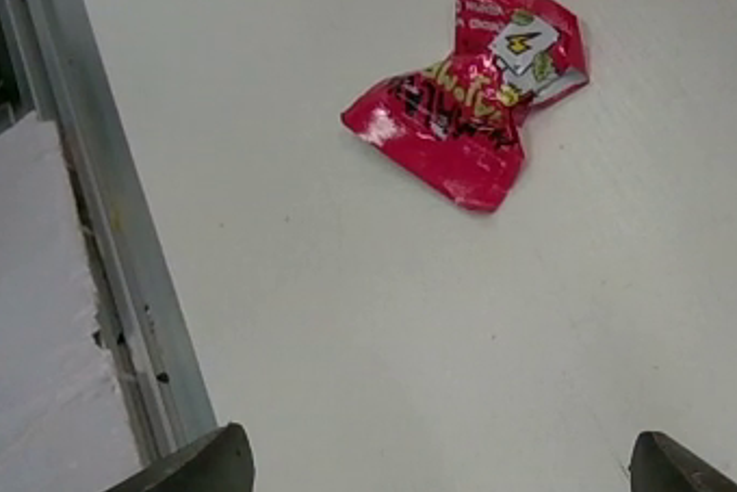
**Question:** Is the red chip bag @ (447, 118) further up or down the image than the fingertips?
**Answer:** up

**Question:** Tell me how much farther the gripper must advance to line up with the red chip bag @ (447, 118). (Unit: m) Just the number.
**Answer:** 0.234

